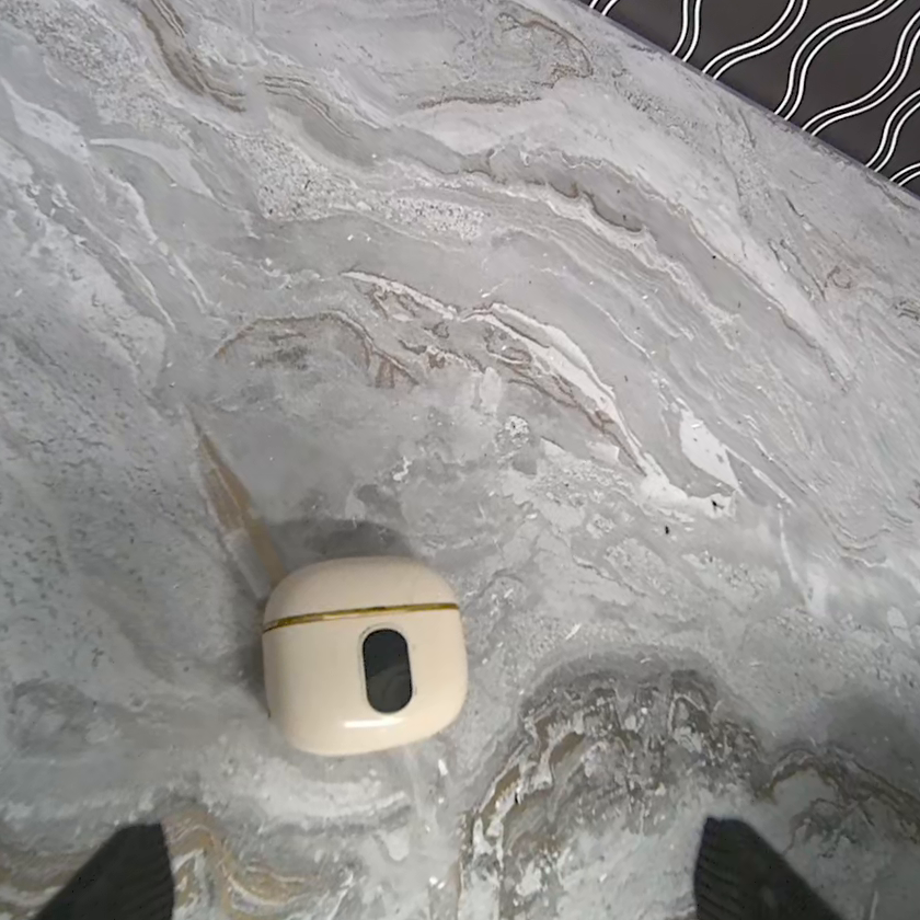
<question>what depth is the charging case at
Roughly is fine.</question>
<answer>Maybe 0.18 m.</answer>
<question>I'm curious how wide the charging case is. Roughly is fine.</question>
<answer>roughly 0.05 m</answer>
